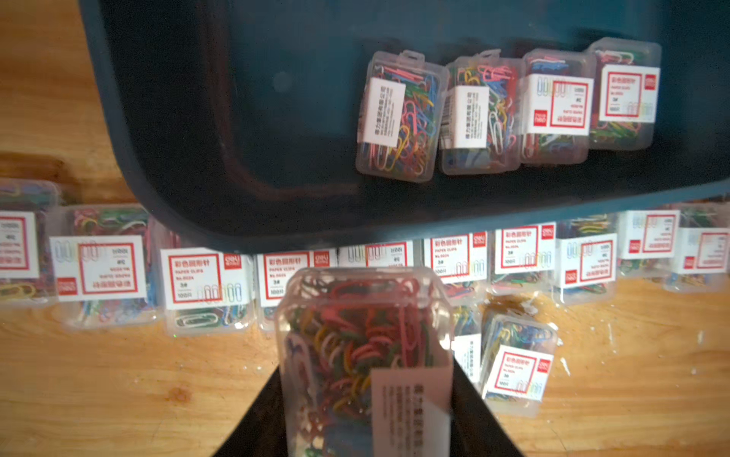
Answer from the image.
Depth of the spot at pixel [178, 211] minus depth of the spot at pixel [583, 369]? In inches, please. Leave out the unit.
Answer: -4.9
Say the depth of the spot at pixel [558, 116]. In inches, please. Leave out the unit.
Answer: 6.9
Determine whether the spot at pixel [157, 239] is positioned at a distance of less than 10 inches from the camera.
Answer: yes
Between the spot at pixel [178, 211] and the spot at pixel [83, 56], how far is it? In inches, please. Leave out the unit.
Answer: 5.5
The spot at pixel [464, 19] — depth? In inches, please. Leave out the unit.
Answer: 7.2
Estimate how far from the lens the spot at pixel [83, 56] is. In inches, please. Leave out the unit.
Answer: 6.2
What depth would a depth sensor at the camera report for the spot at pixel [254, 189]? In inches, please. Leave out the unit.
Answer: 6.9
